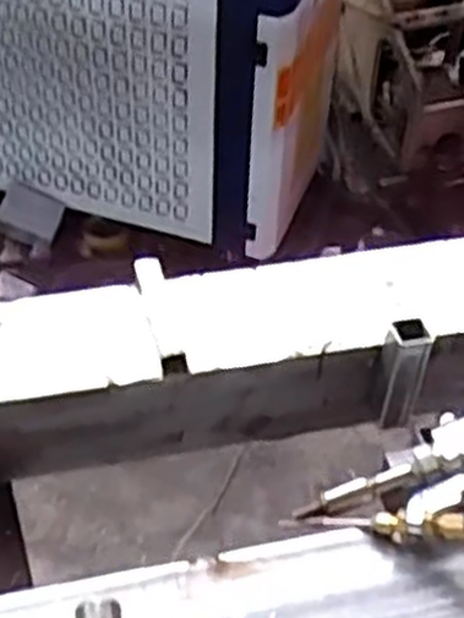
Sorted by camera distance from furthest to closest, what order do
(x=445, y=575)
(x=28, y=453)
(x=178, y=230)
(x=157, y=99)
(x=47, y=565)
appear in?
(x=178, y=230)
(x=157, y=99)
(x=47, y=565)
(x=28, y=453)
(x=445, y=575)

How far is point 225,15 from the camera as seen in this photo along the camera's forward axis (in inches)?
52.57

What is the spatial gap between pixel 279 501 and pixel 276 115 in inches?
23.93

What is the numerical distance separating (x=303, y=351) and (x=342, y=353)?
30mm

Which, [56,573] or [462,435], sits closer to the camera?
[462,435]

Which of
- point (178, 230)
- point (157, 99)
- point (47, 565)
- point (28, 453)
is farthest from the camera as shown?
point (178, 230)

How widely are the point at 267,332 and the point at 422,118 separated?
1.130 metres

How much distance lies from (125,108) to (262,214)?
306 mm

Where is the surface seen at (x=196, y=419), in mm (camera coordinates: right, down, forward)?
(-27, 82, 699)

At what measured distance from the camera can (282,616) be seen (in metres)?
0.588

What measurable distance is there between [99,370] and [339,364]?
18.0cm

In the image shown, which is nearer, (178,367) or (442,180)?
(178,367)

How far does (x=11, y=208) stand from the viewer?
173.0 cm

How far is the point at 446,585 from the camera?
0.613 metres

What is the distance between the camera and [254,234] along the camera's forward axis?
65.49 inches

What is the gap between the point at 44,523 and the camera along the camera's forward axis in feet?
4.470

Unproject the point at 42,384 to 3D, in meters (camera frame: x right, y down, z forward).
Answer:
(-0.136, 0.054, 0.658)

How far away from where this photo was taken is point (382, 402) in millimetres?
733

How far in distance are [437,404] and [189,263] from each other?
100.0 cm

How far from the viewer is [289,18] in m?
1.351

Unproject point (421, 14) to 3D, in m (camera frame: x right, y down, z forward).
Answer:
(0.340, -0.532, 1.689)

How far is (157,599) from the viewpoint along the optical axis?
592mm
